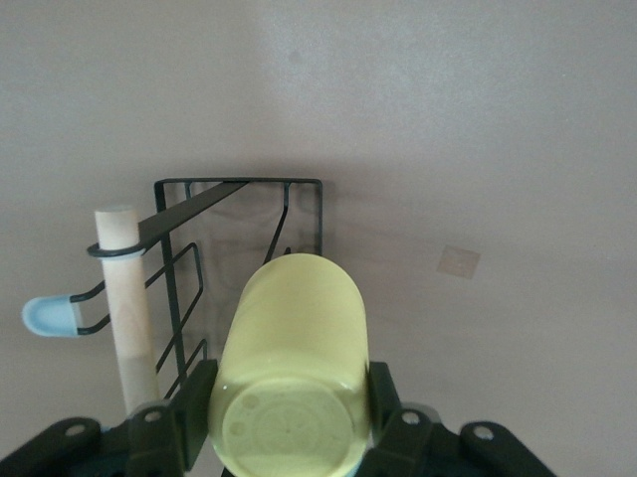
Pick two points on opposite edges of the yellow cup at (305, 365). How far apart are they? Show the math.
Real size ≈ 5.3 cm
Edges: (220, 365), (367, 365)
Apparent size = 367 - 220 = 147 px
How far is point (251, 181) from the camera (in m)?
0.301
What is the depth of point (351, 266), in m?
0.318
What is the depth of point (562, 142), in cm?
27.9
